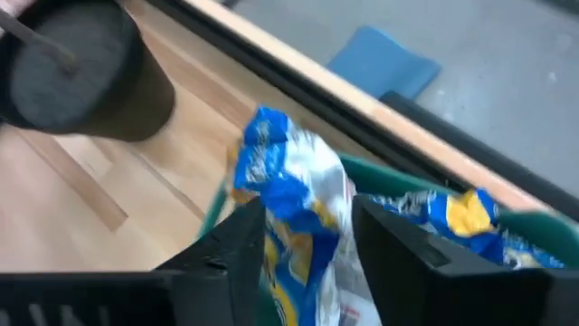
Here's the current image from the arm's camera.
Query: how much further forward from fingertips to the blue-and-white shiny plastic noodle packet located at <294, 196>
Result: 20 millimetres.
